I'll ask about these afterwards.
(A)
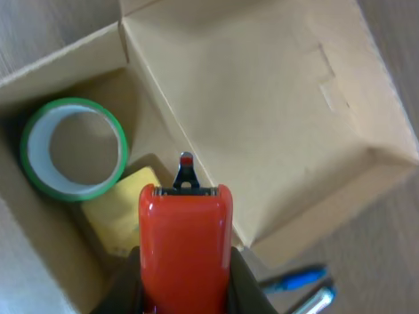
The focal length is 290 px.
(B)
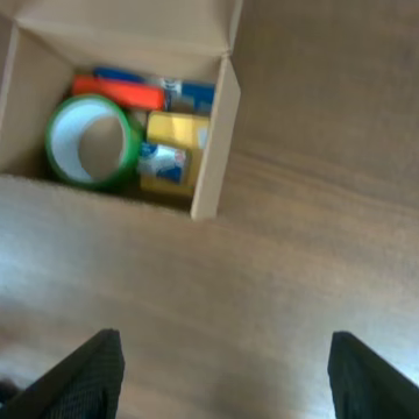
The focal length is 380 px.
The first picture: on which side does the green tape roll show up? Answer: left
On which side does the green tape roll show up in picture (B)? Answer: left
